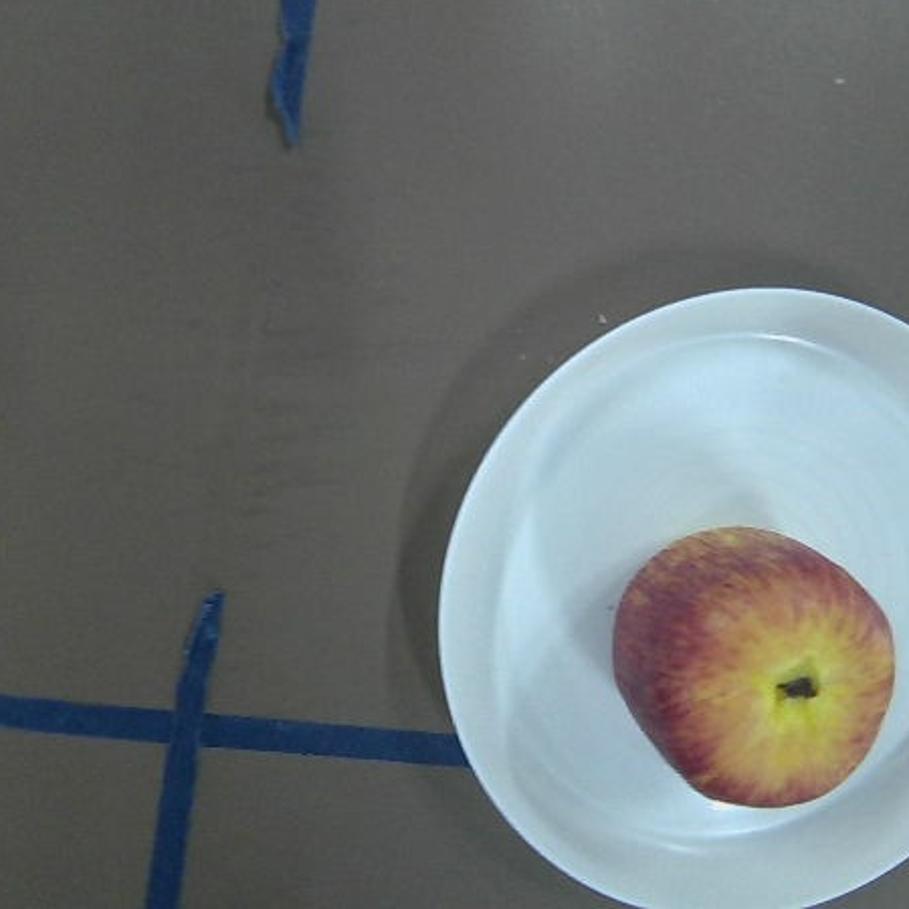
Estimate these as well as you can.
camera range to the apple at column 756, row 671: 22 centimetres
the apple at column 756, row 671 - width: 7 centimetres
